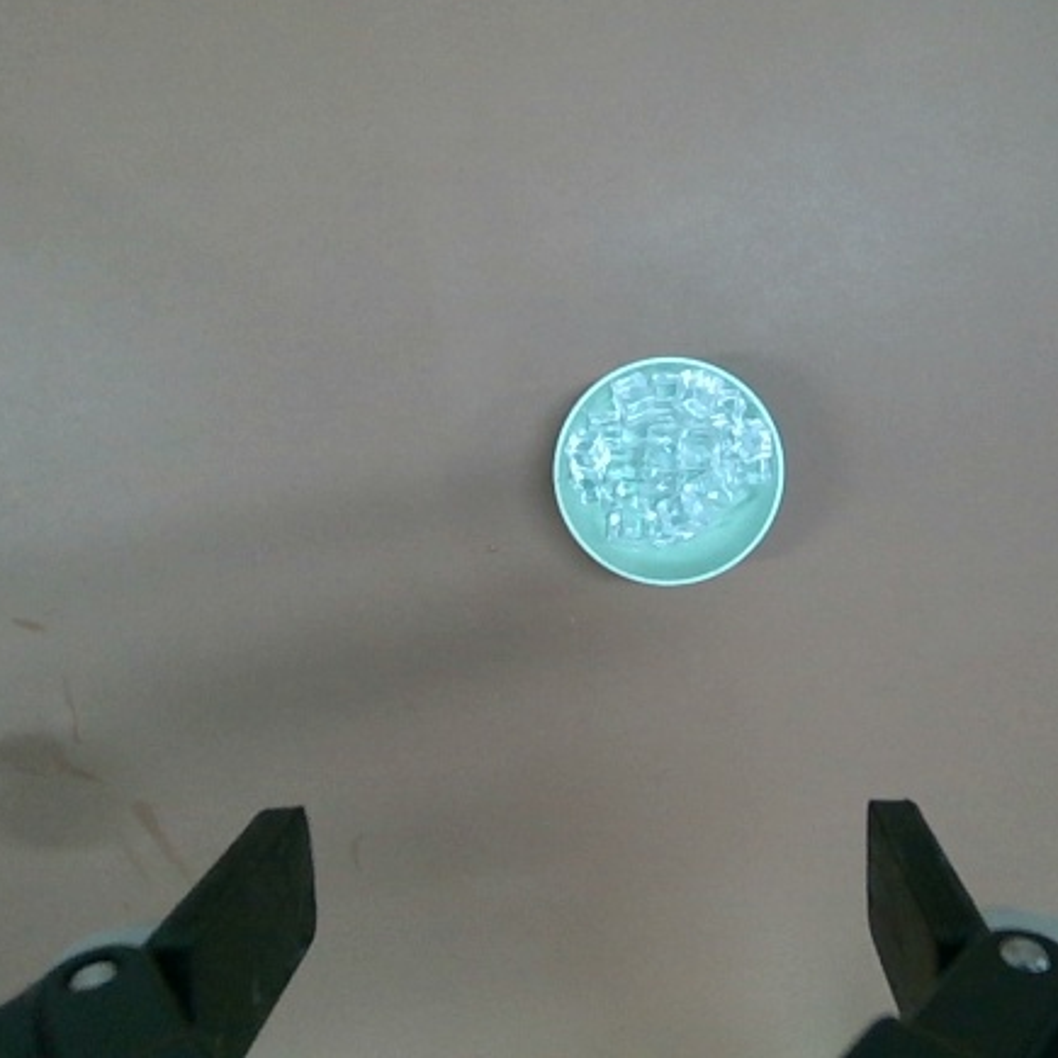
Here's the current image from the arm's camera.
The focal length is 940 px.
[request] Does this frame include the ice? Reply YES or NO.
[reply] YES
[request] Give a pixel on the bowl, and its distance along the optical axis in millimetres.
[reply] (575,504), 556 mm
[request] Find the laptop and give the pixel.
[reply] no laptop visible
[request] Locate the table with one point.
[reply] (587,874)
